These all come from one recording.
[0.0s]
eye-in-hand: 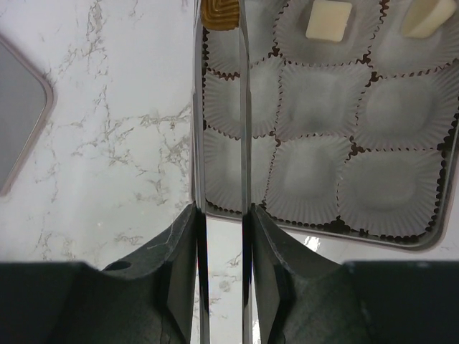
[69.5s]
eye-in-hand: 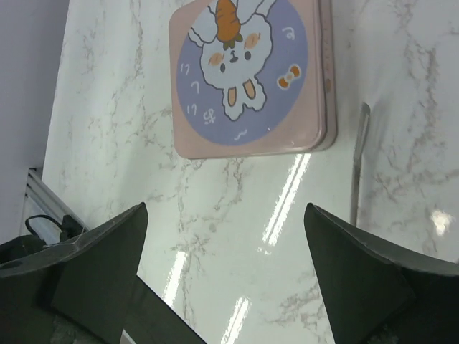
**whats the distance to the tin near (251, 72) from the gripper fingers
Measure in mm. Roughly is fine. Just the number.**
183

